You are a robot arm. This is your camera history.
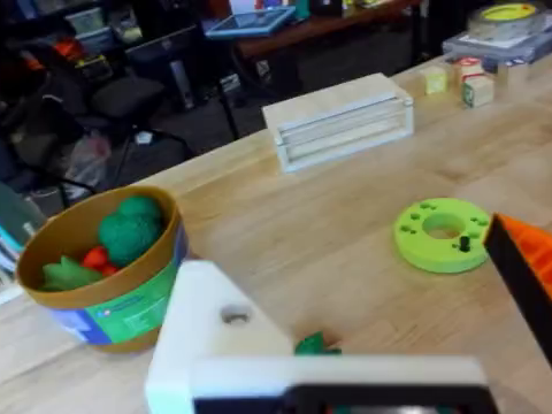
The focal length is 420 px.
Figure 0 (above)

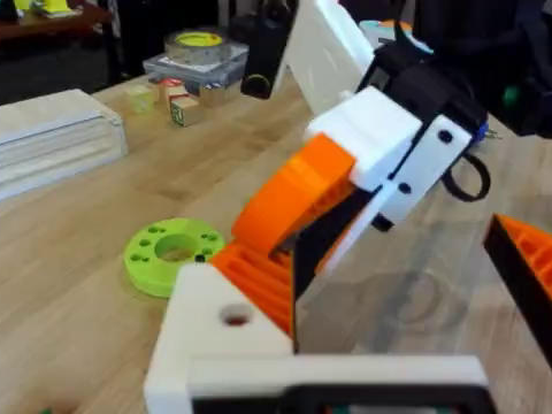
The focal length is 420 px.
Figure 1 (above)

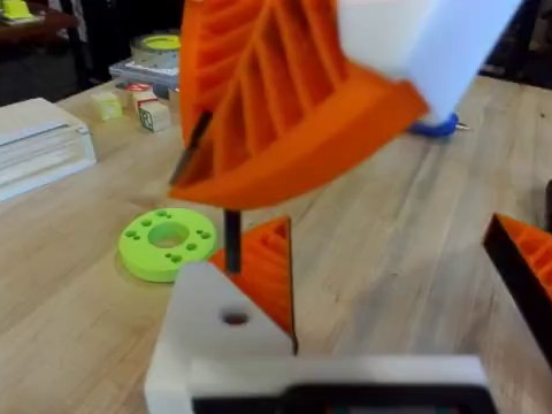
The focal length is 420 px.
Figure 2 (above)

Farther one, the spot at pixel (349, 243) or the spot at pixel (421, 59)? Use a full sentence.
Between the spot at pixel (349, 243) and the spot at pixel (421, 59), the greater distance from the camera belongs to the spot at pixel (349, 243).
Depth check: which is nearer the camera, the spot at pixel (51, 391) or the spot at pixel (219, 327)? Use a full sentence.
Comparing how far the spot at pixel (51, 391) and the spot at pixel (219, 327) are from the camera, the nearer is the spot at pixel (219, 327).
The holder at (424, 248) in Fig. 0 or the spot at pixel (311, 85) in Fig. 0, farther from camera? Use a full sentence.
Of the holder at (424, 248) in Fig. 0 and the spot at pixel (311, 85) in Fig. 0, the more remote from the camera is the spot at pixel (311, 85) in Fig. 0.
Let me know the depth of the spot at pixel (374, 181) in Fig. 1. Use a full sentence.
The range from the camera to the spot at pixel (374, 181) in Fig. 1 is 7 inches.
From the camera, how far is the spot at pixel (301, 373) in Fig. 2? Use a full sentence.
The distance between the lens and the spot at pixel (301, 373) in Fig. 2 is 3 inches.
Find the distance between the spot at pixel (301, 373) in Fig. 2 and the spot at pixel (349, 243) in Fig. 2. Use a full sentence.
From the spot at pixel (301, 373) in Fig. 2 to the spot at pixel (349, 243) in Fig. 2 it is 14 inches.
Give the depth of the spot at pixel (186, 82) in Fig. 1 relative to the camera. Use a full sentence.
Looking through the camera, the spot at pixel (186, 82) in Fig. 1 is about 27 inches away.
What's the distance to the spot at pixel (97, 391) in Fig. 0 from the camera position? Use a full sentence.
The distance between the lens and the spot at pixel (97, 391) in Fig. 0 is 14 inches.
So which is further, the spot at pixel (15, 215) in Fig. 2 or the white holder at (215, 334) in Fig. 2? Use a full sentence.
Of the spot at pixel (15, 215) in Fig. 2 and the white holder at (215, 334) in Fig. 2, the one farther from the camera is the spot at pixel (15, 215) in Fig. 2.
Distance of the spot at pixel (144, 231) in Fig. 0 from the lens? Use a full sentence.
The camera is separated from the spot at pixel (144, 231) in Fig. 0 by 15 inches.
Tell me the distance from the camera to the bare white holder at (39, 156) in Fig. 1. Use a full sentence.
The distance between the camera and the bare white holder at (39, 156) in Fig. 1 comes out to 19 inches.
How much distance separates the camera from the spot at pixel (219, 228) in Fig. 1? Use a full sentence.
The range from the camera to the spot at pixel (219, 228) in Fig. 1 is 17 inches.
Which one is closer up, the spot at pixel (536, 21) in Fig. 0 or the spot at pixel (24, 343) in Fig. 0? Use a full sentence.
Between the spot at pixel (536, 21) in Fig. 0 and the spot at pixel (24, 343) in Fig. 0, the one closer to the camera is the spot at pixel (24, 343) in Fig. 0.
